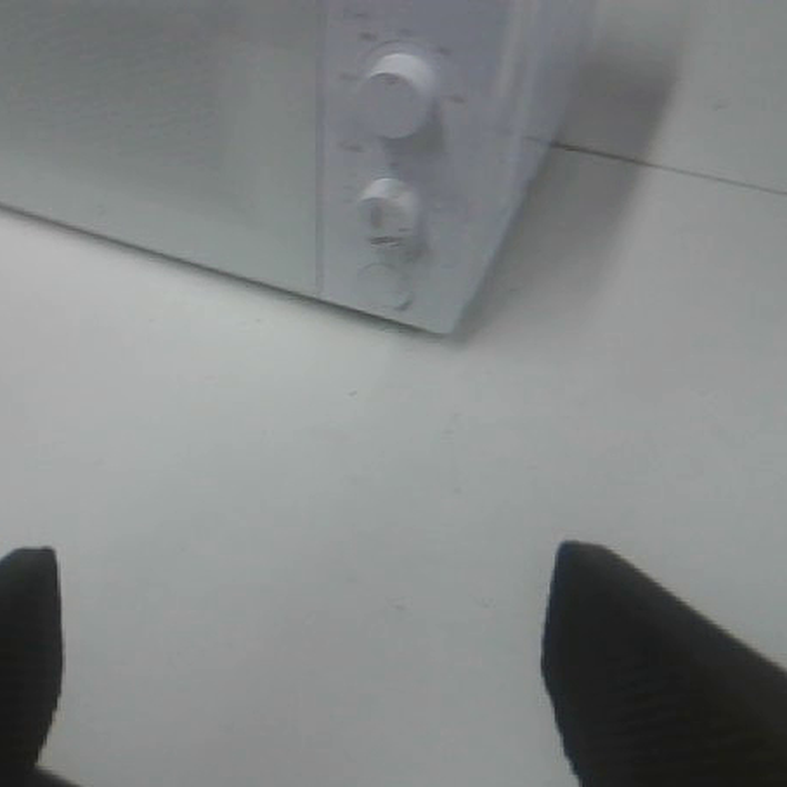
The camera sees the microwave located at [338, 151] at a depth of 0.482 m.
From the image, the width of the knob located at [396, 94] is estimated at 0.038 m.
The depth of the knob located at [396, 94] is 0.423 m.
